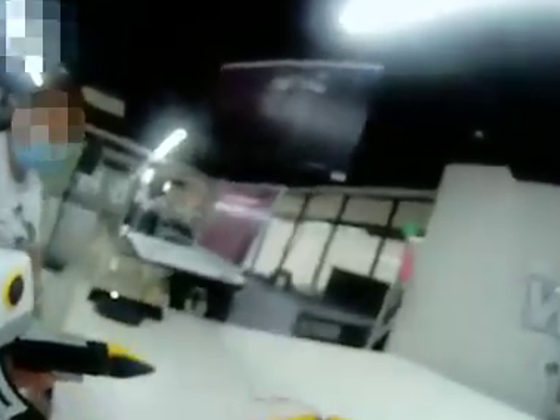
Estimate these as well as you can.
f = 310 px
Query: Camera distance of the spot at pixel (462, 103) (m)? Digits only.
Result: 2.39
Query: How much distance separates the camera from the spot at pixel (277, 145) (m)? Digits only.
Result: 0.82
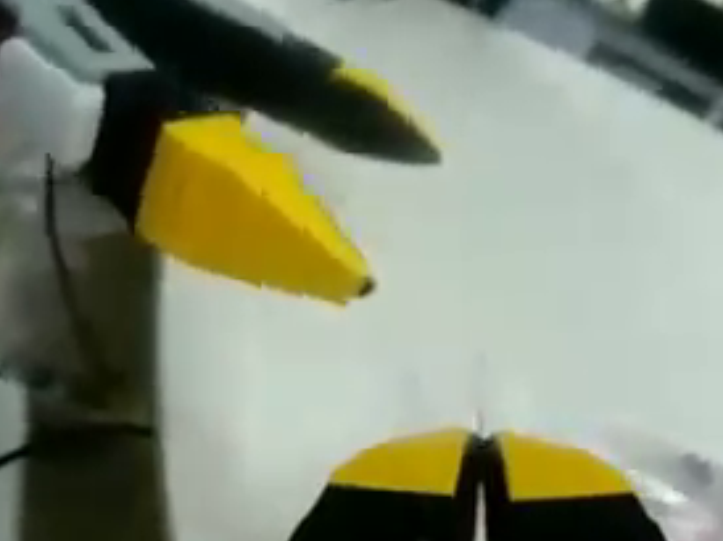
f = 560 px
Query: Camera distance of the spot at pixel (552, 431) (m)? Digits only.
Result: 0.18
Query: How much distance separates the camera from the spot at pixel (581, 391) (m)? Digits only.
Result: 0.20
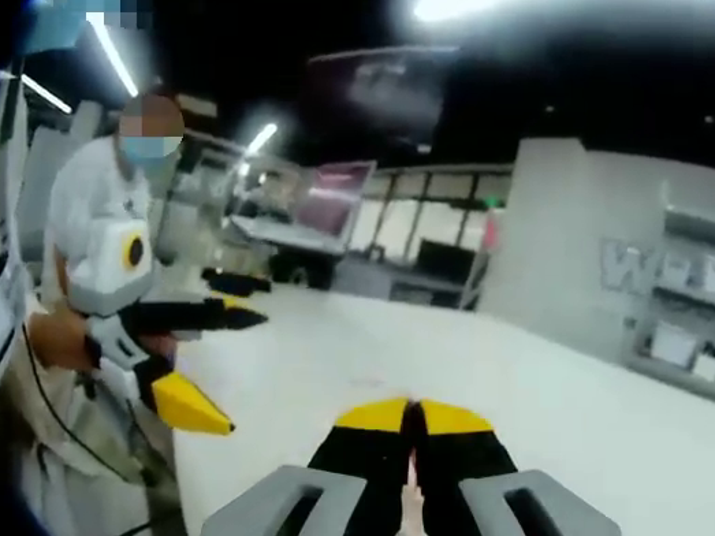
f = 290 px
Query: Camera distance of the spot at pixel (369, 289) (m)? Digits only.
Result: 2.59
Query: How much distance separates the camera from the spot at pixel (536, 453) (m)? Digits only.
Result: 0.24
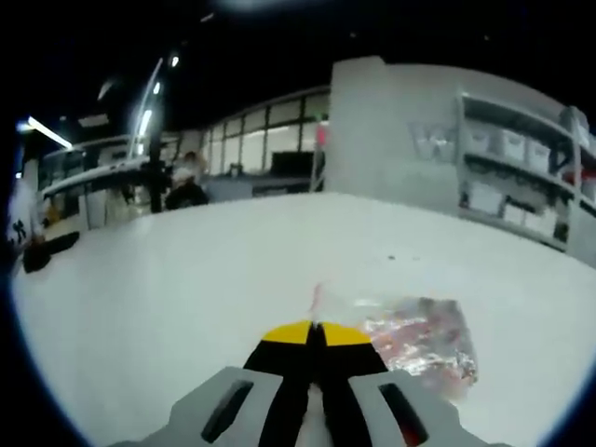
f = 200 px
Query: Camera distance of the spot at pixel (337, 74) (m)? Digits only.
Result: 2.20
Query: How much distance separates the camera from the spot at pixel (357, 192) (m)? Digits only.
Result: 2.45
